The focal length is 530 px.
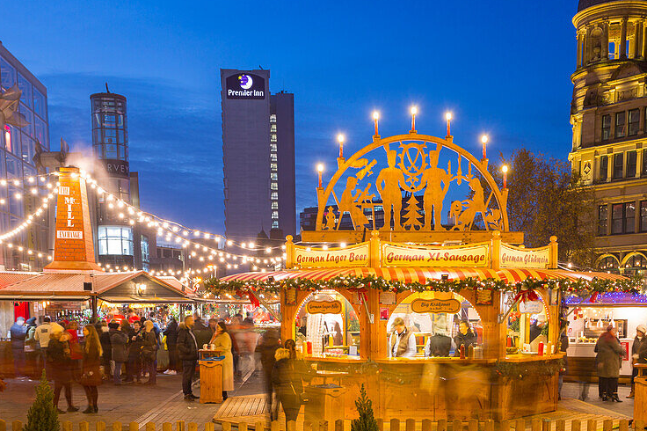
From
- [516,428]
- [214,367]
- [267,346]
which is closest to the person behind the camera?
[516,428]

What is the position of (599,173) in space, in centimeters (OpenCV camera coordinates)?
(1842, -278, 3532)

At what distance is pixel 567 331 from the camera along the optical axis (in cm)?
1731

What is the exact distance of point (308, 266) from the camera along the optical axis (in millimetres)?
11809

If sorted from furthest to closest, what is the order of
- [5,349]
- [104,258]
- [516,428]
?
[104,258]
[5,349]
[516,428]

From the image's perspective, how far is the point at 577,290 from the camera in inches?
414

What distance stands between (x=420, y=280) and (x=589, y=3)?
1439 inches

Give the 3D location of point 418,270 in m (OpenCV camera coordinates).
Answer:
(1.96, 1.13, 10.84)

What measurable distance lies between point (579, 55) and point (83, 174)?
35518 mm

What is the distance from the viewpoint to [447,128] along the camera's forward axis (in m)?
11.3

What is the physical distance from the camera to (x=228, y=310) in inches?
1397

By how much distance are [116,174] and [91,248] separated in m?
62.1

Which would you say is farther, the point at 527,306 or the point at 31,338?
the point at 31,338

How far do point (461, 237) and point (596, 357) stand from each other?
5.32 metres

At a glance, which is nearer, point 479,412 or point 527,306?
point 479,412

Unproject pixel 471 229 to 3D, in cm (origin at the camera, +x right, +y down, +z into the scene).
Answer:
(356, 33, 1270)

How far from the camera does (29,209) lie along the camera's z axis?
150 ft

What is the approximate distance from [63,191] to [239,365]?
26.6ft

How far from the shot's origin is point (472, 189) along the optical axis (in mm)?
11858

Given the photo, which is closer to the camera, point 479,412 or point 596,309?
point 479,412

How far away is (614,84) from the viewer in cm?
3507

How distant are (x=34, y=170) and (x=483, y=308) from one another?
155ft

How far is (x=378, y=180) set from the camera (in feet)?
38.8
